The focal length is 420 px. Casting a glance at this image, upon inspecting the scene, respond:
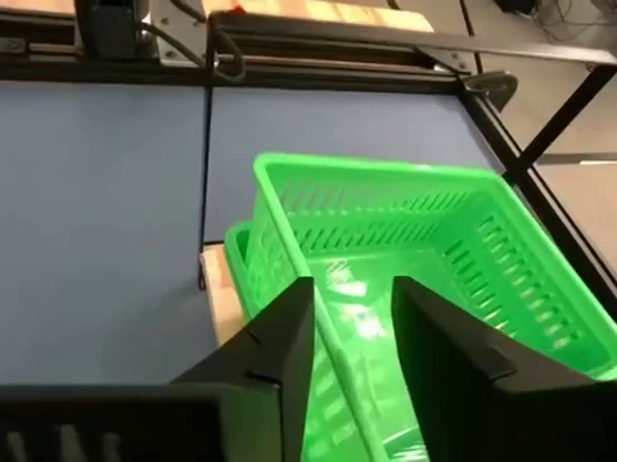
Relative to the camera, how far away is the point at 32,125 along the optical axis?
13.85 inches

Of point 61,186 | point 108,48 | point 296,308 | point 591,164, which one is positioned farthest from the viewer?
point 591,164

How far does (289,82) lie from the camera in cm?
45.7

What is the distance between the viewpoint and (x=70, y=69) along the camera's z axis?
0.386 meters

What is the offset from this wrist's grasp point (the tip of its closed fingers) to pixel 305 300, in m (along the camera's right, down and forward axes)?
(-0.015, -0.004, -0.013)

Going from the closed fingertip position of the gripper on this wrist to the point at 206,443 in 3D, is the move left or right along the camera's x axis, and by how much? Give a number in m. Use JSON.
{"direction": "left", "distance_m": 0.024}

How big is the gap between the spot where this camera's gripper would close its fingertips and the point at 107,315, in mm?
214

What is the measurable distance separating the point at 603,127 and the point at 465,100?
1.983m

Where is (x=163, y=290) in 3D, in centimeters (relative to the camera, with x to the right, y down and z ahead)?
(-9.4, 3.9, 28.8)

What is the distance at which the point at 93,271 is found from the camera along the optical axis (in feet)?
0.937

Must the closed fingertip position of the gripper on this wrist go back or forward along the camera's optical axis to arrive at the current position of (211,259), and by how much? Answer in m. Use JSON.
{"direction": "forward", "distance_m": 0.162}

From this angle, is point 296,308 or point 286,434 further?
point 296,308

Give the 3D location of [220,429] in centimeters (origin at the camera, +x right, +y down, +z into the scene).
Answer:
(-0.8, 1.8, 4.1)

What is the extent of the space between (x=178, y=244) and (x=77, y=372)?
10.3 cm

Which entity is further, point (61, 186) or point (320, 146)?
point (320, 146)

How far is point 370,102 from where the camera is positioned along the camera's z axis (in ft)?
1.574

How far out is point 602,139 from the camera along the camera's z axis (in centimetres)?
197.3

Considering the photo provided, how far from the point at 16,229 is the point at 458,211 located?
0.950 ft

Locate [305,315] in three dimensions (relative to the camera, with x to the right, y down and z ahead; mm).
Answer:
(-1, 17, 88)

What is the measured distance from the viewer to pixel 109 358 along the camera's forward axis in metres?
0.255

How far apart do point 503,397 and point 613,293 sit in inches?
15.40

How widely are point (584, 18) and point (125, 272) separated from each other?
3090 mm

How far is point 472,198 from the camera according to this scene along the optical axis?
271 millimetres

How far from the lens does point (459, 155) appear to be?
1.492 ft

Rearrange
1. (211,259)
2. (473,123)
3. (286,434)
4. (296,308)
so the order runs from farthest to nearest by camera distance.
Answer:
(473,123) > (211,259) > (296,308) > (286,434)

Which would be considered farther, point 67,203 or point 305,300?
point 67,203

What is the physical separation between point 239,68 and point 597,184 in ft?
6.062
